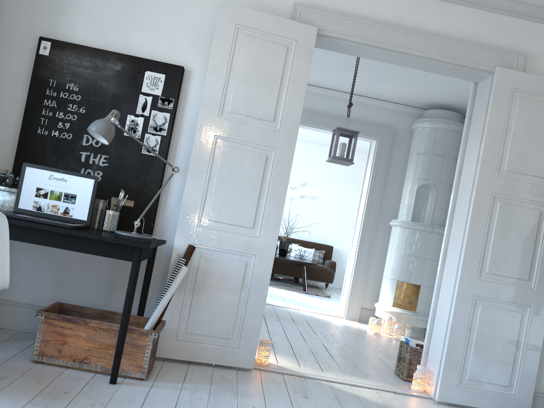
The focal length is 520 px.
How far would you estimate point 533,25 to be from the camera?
3731 millimetres

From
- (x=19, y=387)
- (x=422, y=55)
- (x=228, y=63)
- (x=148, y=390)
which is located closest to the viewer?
(x=19, y=387)

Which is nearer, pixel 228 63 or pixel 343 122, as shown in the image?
pixel 228 63

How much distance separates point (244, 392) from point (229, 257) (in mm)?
856

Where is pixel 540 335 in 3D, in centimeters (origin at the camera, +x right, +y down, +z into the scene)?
(185, 91, 358)

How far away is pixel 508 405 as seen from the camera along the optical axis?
11.6 ft

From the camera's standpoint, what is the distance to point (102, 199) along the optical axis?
10.7 feet

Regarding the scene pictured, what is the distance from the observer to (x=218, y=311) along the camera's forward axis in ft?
11.1

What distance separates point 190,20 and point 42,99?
111 cm

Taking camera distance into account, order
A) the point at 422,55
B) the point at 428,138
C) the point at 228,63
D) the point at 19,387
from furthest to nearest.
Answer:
the point at 428,138
the point at 422,55
the point at 228,63
the point at 19,387

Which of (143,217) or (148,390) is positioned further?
(143,217)

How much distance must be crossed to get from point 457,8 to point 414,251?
3.10 m

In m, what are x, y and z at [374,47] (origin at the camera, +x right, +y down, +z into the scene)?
(0.71, -1.08, 3.65)

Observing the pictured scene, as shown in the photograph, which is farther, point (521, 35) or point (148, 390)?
point (521, 35)

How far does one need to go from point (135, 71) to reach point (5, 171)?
1.02m

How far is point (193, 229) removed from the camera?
3353 mm

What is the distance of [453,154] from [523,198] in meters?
2.71

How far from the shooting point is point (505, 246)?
11.7 ft

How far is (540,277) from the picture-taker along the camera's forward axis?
359 centimetres

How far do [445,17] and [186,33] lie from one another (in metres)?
1.80

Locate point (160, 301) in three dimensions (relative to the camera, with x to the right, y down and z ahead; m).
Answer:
(-0.67, 0.59, 3.12)

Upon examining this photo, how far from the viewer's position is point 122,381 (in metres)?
2.81

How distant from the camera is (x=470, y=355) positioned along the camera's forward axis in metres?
3.55
